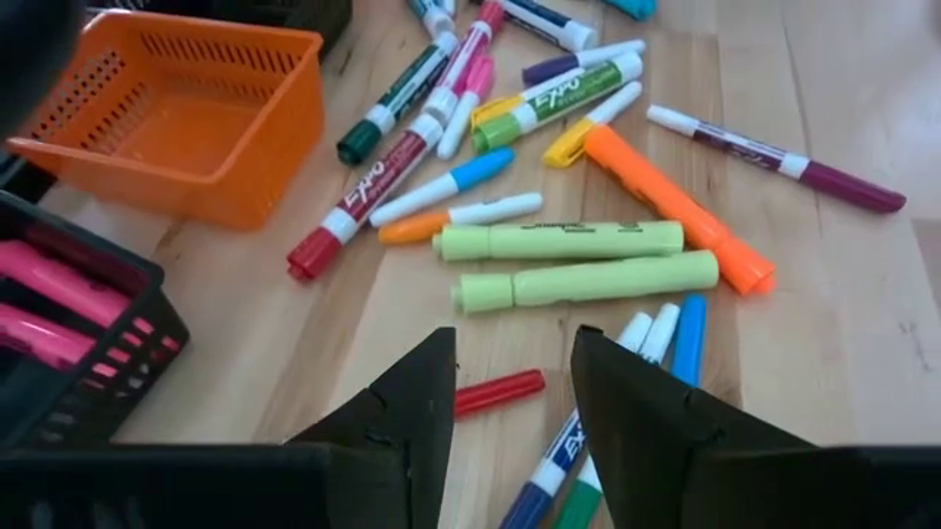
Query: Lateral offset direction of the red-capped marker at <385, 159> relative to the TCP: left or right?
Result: Left.
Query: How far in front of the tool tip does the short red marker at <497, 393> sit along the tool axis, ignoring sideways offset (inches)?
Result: 2.9 in.
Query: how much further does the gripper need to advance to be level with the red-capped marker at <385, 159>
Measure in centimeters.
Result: 17.2 cm.
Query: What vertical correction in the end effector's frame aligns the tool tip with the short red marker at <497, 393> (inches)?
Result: 2.5 in down.
